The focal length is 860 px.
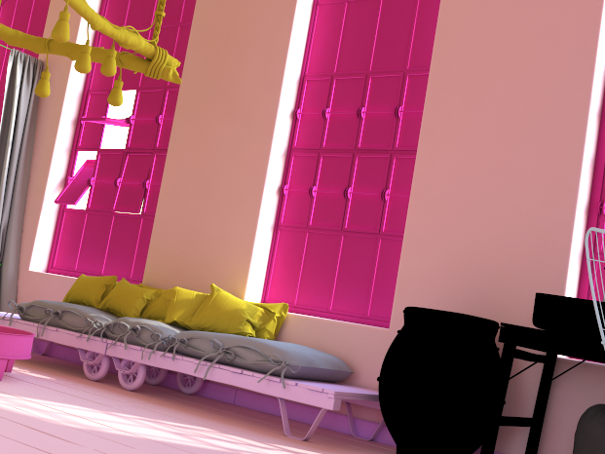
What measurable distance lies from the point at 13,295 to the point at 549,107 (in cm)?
508

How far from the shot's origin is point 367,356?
5618 mm

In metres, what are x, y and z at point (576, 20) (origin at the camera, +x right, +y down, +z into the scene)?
(1.64, -1.24, 5.24)

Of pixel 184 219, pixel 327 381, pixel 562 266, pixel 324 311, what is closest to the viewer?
pixel 562 266

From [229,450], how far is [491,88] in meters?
2.85

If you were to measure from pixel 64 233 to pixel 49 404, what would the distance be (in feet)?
12.3

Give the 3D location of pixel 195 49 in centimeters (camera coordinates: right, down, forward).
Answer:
(-89, -147, 711)

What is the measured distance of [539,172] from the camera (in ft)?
17.0

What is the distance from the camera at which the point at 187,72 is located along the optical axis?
7116 mm

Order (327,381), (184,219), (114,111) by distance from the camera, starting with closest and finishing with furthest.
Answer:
(327,381) → (184,219) → (114,111)

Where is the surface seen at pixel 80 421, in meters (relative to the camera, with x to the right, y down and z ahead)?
(-1.06, 0.93, 4.09)

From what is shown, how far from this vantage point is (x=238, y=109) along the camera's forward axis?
22.0 ft

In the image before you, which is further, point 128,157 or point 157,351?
point 128,157

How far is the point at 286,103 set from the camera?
655 cm

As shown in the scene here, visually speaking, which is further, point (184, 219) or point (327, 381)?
point (184, 219)

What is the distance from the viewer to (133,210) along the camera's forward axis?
24.4 ft

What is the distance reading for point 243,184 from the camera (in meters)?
6.52

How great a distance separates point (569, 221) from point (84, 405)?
9.57 feet

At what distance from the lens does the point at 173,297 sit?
19.9ft

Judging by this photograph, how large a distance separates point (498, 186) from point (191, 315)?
223 centimetres

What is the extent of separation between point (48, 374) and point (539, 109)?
3.67 m

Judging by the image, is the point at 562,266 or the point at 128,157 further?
the point at 128,157

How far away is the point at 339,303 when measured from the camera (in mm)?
6084
